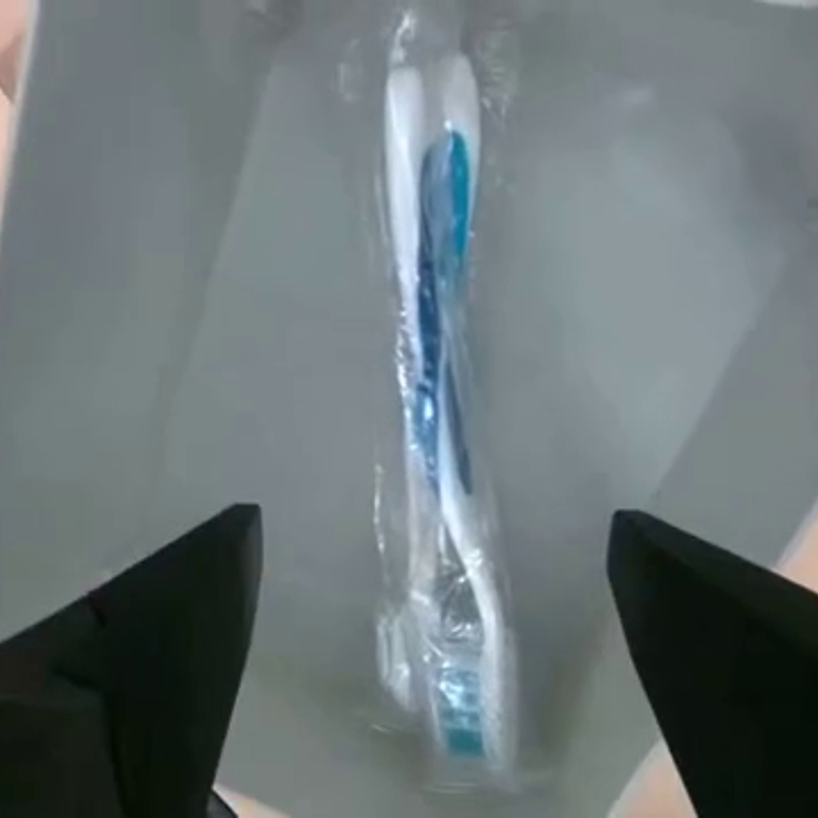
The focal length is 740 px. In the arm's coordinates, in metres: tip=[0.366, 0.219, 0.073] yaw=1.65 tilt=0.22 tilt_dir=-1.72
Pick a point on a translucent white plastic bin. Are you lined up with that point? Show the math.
Translucent white plastic bin: at (791, 205)
Going straight down, the gripper lands at: (478, 391)
Gap right in the image ≈ 0.066 m
Gap up in the image ≈ 0.045 m
Image right, in the arm's axes = (cos(yaw), sin(yaw)) = (cos(1.65), sin(1.65)) = (-0.079, 0.997)
Image up, in the arm's axes = (-sin(yaw), cos(yaw)) = (-0.997, -0.079)
Move = gap right × image right + gap up × image up = 0.066 × (-0.079, 0.997) + 0.045 × (-0.997, -0.079) = (-0.050, 0.062) m
New position = tip + move = (0.366, 0.219) + (-0.050, 0.062) = (0.316, 0.281) m
Distance to move = √((-0.050)² + 0.062²) = 0.080 m
Lined up (within 0.02 m)? 0.080 ≥ 0.02, so no
